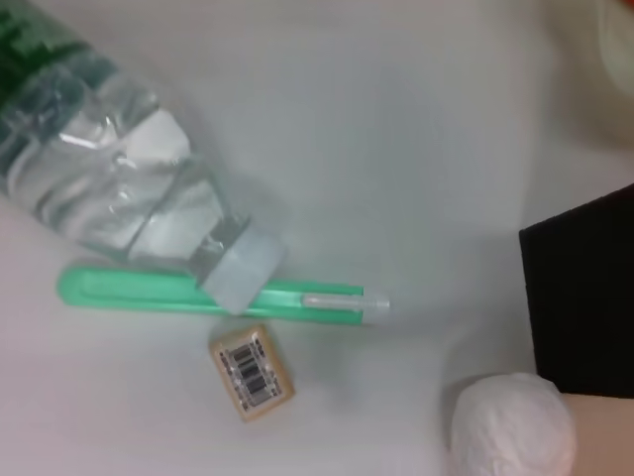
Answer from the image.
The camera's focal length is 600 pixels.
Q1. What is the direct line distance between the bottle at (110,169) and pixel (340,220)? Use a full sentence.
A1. Measured in 3D, the distance from the bottle at (110,169) to pixel (340,220) is 9.9 centimetres.

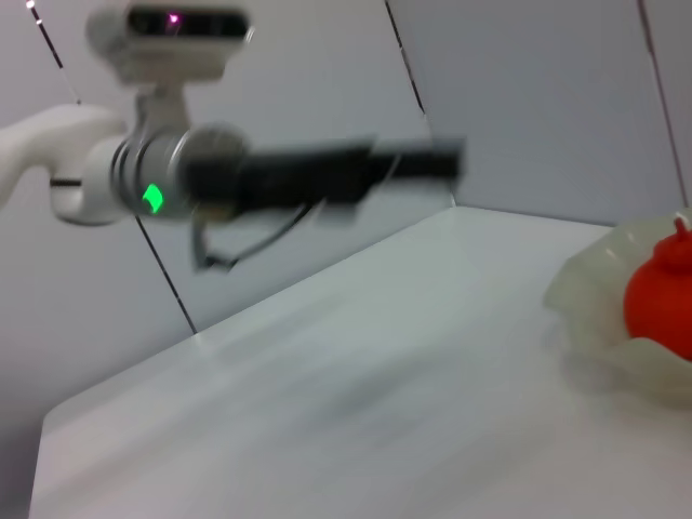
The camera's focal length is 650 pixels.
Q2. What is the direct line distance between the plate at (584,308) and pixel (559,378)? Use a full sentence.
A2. Measured in 3D, the distance from the plate at (584,308) to pixel (559,378) is 5.1 centimetres.

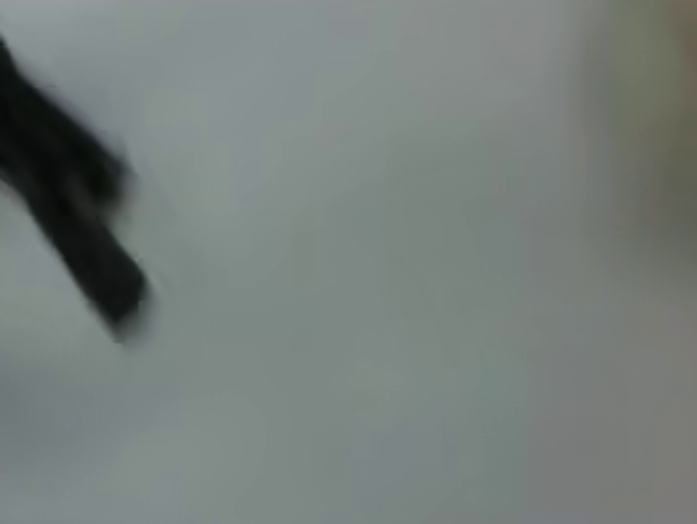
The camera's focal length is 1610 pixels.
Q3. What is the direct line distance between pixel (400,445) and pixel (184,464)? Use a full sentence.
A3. Measured in 3D, the distance from pixel (400,445) to pixel (184,464) is 5.5 centimetres.

